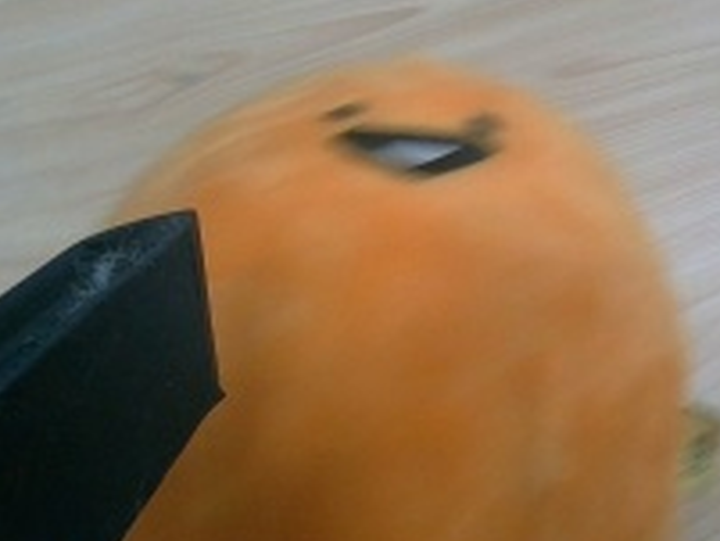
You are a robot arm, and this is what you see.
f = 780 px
Q1. Please compute the straight-line distance between the surface at (338, 334) and the surface at (693, 259). Use cm.
A1. about 15.4 cm

Q2. Determine whether the surface at (338, 334) is located at a distance greater than 7 cm from the camera.
A2. yes

Q3. Given 70 cm, is the surface at (614, 44) nearer the camera than that?
A3. yes

Q4. depth from camera for the surface at (668, 80)
Use cm.
A4. about 27.4 cm

Q5. When you look at this photo, can you tell me which of the two, the surface at (62, 123) or the surface at (288, 449), is positioned farther away from the camera that took it?
A5. the surface at (62, 123)

Q6. i need the depth for the surface at (693, 259)
Use cm.
A6. about 23.3 cm

Q7. What distance is the surface at (191, 130) from the camera at (cm)?
A7. about 28.6 cm

